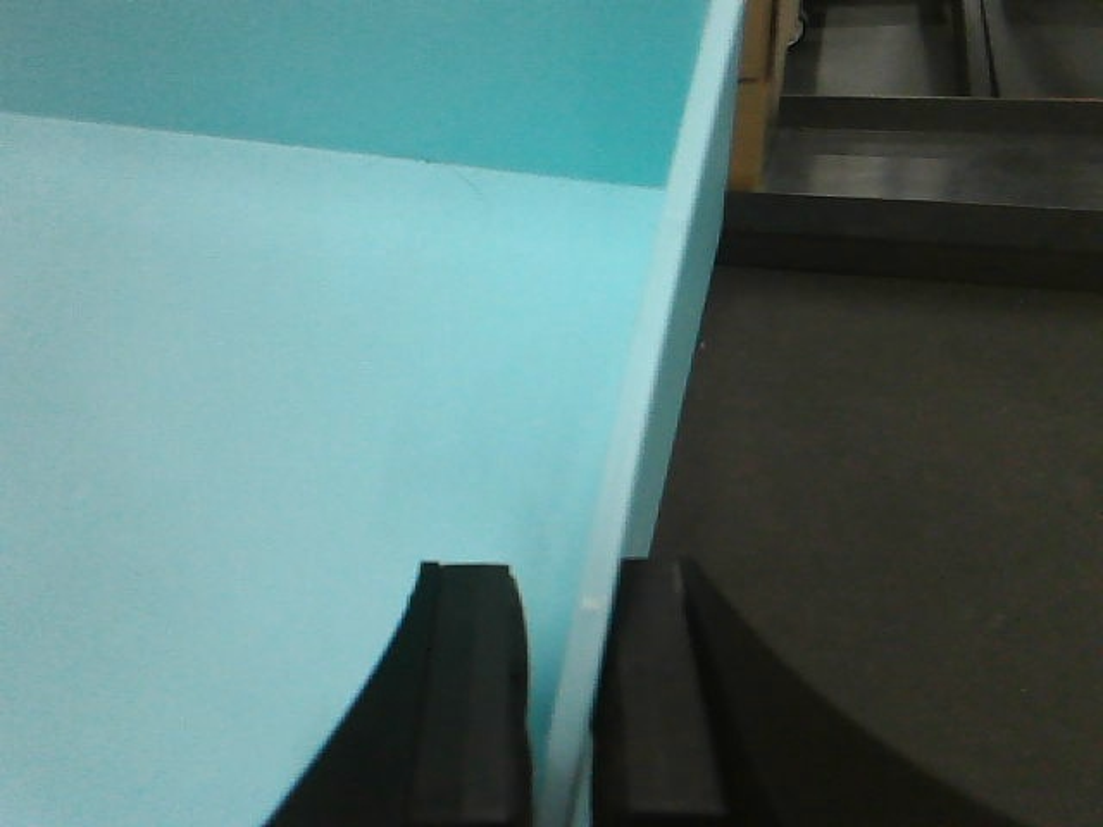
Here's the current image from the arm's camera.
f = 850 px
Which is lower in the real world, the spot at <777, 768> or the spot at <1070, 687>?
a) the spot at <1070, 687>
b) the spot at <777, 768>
a)

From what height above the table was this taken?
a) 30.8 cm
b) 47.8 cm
b)

